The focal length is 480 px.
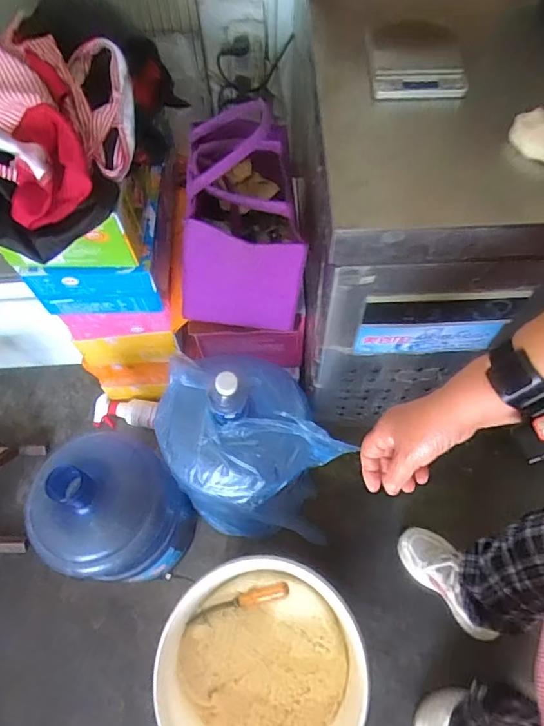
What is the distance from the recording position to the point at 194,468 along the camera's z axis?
792 mm

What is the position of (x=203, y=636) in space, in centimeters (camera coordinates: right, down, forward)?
(-11.4, 45.5, 80.3)

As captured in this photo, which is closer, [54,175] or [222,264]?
[54,175]

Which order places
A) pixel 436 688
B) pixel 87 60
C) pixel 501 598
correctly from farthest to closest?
pixel 436 688
pixel 501 598
pixel 87 60

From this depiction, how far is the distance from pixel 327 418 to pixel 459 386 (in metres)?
0.56

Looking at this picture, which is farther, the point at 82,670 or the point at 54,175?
the point at 82,670

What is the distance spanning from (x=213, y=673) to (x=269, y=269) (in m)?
0.66

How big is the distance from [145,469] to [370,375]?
41.1cm

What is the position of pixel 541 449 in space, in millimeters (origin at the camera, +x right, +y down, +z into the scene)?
(212, 68, 380)

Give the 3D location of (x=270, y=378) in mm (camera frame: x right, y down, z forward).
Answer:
(-3, 26, 838)

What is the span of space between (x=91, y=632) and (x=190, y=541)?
266mm

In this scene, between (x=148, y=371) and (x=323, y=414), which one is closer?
(x=323, y=414)

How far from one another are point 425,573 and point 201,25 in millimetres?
1246

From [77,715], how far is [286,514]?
1.901 ft

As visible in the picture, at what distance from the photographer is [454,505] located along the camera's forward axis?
1073 millimetres

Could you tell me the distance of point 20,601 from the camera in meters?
1.05

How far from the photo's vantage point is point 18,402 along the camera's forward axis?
1.29 metres

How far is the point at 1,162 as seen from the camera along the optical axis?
0.59 meters

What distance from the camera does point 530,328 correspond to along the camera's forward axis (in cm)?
38.7

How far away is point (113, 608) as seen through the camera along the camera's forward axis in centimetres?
103.6

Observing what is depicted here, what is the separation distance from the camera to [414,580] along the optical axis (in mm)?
1049

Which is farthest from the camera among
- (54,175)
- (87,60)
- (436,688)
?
(436,688)

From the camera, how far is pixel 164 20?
96.8cm
